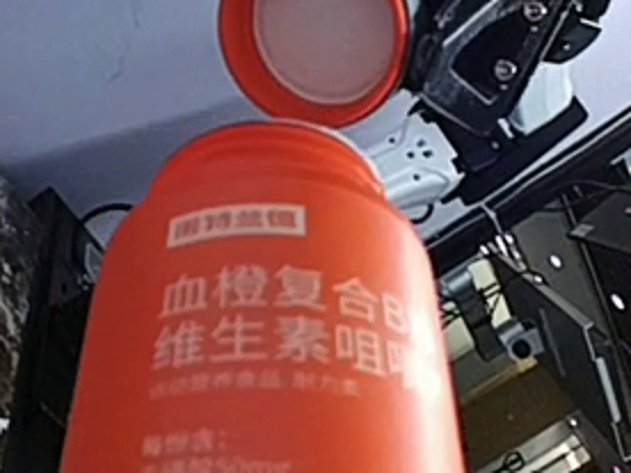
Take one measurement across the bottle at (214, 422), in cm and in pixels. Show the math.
Actual size ≈ 4.6 cm
Endpoints: (72, 422), (456, 422)
Apparent size = 456 − 72 = 384 px
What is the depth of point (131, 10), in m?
0.69
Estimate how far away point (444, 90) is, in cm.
20.6
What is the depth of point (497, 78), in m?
0.23
